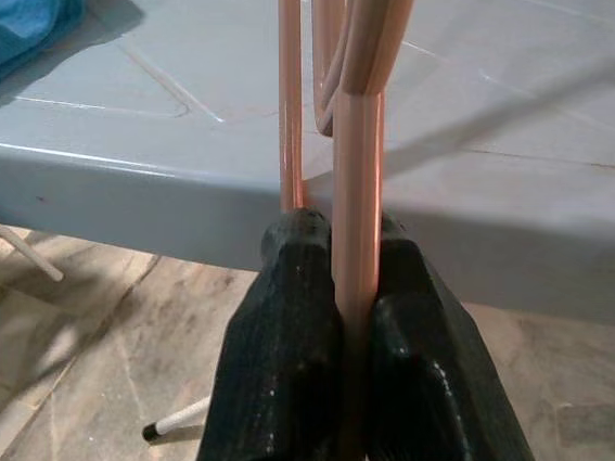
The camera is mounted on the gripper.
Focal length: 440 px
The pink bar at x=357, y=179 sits 6.3 cm from the camera.
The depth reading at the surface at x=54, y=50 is 19.1 cm.
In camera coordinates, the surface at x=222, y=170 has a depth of 12.5 cm.
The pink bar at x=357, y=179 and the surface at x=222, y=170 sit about 7.0 cm from each other.
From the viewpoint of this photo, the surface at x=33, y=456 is 79.5 cm away.
